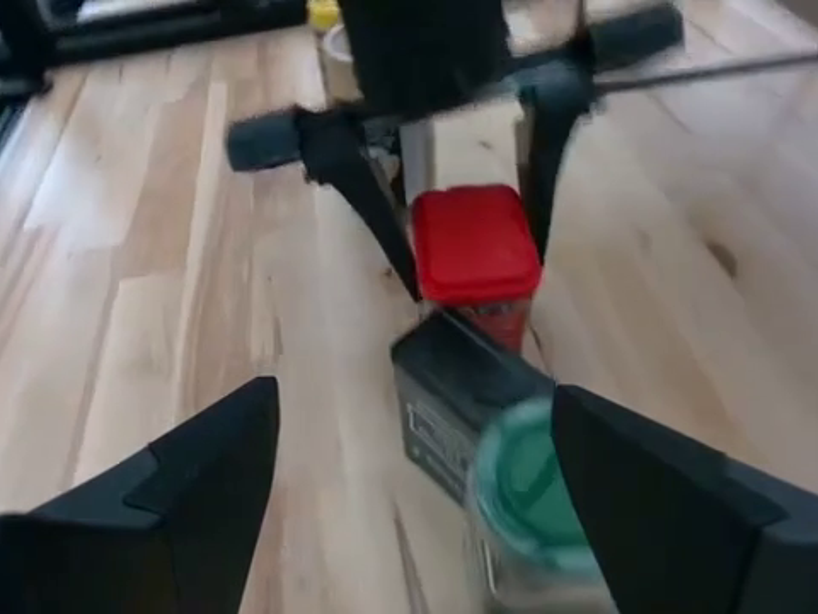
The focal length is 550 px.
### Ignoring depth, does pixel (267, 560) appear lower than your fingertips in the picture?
yes

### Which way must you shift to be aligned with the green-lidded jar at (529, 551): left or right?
right

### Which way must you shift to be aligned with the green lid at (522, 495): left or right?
right

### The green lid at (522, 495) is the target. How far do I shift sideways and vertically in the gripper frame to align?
26 millimetres right; 32 millimetres down

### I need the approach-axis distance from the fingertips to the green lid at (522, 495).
13 millimetres

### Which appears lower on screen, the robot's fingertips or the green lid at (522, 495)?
the green lid at (522, 495)

